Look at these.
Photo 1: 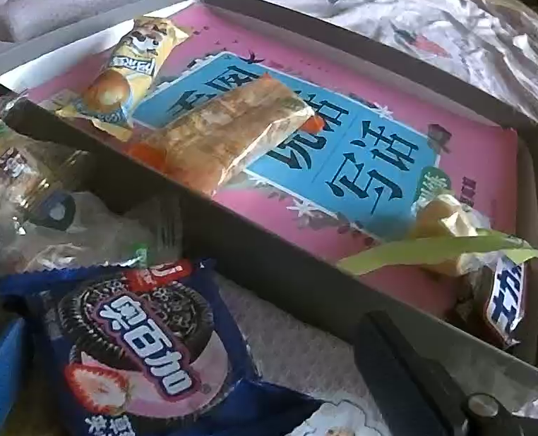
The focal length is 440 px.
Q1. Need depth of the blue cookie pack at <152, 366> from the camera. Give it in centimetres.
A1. 9.8 centimeters

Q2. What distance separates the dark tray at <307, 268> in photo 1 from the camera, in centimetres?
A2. 14.3 centimeters

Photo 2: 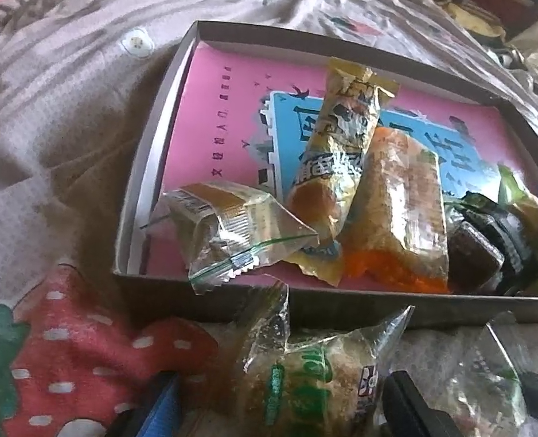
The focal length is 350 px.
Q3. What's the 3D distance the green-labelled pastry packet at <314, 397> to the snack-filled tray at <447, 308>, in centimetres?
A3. 7.0 centimeters

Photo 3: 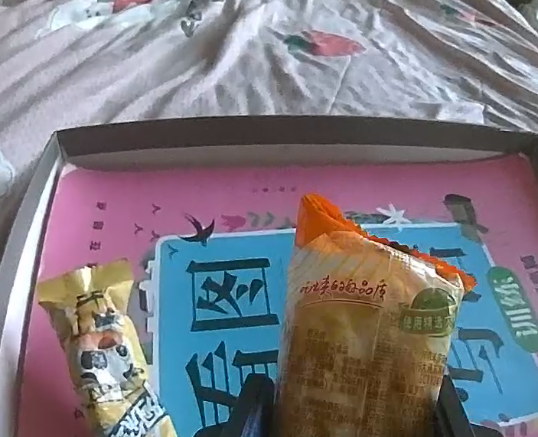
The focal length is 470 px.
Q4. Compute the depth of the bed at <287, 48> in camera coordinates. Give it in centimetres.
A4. 40.1 centimeters

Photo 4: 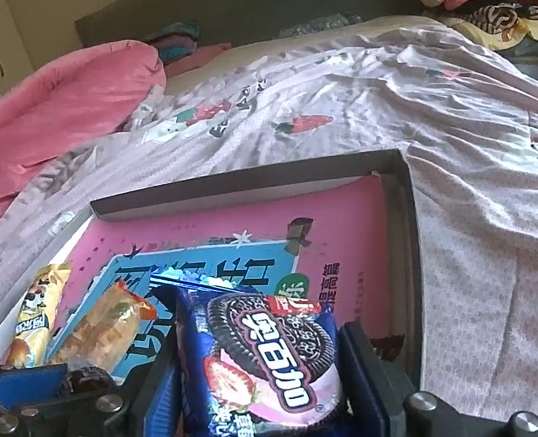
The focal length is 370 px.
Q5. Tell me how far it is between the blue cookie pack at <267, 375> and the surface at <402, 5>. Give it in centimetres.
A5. 202.4 centimeters

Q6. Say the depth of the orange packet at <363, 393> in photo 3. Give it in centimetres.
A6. 10.1 centimeters

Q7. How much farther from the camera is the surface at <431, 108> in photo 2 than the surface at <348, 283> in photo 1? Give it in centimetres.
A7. 13.8 centimeters

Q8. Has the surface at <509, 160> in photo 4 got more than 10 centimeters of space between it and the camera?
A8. yep

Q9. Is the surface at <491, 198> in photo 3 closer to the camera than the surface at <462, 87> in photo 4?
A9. yep

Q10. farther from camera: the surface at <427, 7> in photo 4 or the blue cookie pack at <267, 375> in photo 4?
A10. the surface at <427, 7> in photo 4

